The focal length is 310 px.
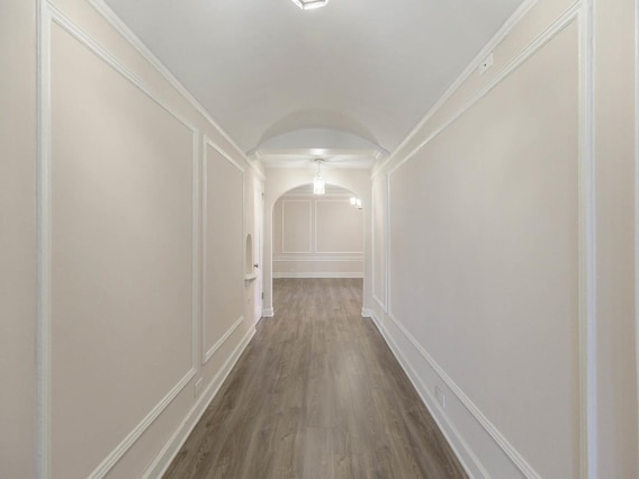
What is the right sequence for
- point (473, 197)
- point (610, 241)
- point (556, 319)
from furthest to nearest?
point (473, 197)
point (556, 319)
point (610, 241)

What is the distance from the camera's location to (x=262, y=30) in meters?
1.91

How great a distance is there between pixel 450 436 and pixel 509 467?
732mm

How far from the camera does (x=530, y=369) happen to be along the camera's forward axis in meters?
1.34

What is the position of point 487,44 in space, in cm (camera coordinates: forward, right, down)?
(165, 89, -104)

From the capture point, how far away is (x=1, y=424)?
966mm

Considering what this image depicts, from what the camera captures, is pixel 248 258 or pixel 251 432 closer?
pixel 251 432

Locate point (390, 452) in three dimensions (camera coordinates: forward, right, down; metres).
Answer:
(2.12, 0.49, 1.45)

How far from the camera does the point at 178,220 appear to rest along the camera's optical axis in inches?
84.6

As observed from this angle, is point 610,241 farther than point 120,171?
No

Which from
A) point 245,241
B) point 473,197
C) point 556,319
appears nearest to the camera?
point 556,319

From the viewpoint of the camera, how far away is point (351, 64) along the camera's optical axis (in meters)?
2.31

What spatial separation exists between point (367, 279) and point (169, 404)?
4.20 metres

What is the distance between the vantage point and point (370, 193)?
5.72 meters

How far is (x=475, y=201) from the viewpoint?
1828mm

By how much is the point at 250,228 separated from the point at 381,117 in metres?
2.39

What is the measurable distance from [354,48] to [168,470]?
9.75ft

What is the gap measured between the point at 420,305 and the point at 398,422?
0.98m

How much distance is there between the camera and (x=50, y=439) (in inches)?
44.3

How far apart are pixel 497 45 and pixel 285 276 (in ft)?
31.0

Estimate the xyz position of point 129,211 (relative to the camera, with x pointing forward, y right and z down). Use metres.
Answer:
(1.61, -0.97, -0.14)

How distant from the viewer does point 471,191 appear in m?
1.86
